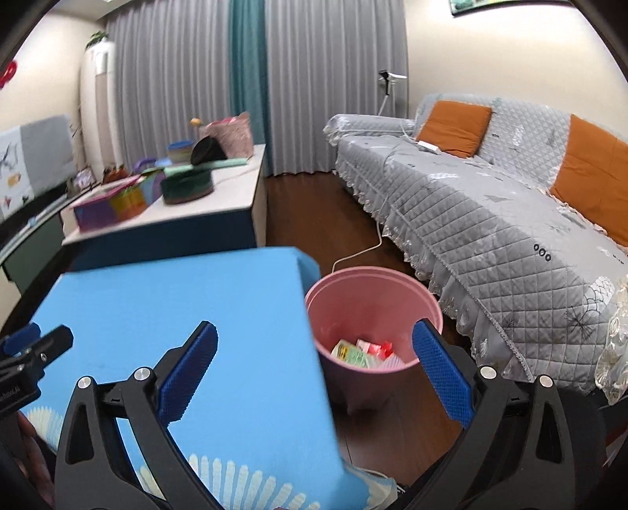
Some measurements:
Query: Who is nearer to the camera, pixel <220, 104> or pixel <443, 112>?
[1] pixel <443, 112>
[2] pixel <220, 104>
Result: [1] pixel <443, 112>
Query: Pixel <265, 365> is it farther from camera than pixel <497, 221>?
[1] No
[2] Yes
Result: [1] No
Query: what depth is pixel <149, 141> at
[1] 103.0 inches
[2] 68.8 inches
Result: [2] 68.8 inches
Query: Of pixel <133, 108> and pixel <184, 376>, which has the smaller depth?
[1] pixel <133, 108>
[2] pixel <184, 376>
Result: [2] pixel <184, 376>
Query: Find the distance between pixel <220, 104> and pixel <149, 141>.
[1] 31.2 inches
[2] 55.8 inches
[3] 9.8 inches
[4] 17.5 inches
Result: [1] 31.2 inches
Query: Between pixel <443, 112> and pixel <133, 108>, what's the distance?
[1] 15.4 inches
[2] 55.4 inches
[3] 29.2 inches
[4] 105.3 inches
Result: [4] 105.3 inches
